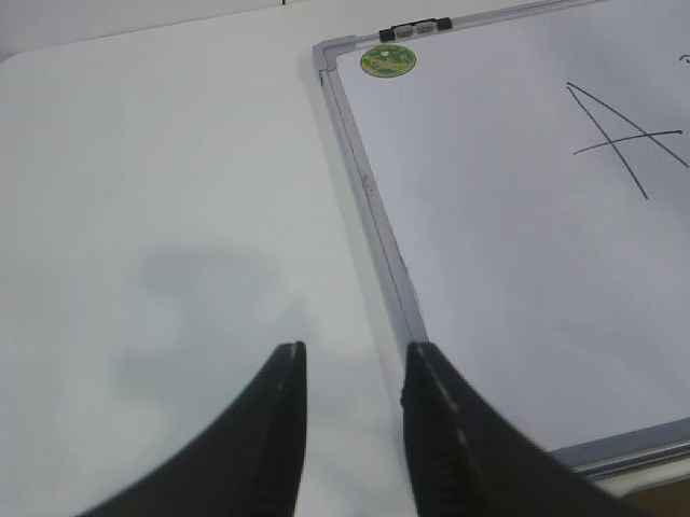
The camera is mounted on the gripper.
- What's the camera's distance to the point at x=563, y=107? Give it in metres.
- 0.474m.
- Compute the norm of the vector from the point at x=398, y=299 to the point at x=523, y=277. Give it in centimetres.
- 8.9cm.
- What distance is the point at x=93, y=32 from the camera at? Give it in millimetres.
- 622mm.
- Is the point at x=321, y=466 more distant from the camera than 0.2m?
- Yes.
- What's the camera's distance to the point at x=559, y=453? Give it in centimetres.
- 30.1cm.
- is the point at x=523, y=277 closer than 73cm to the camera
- Yes.
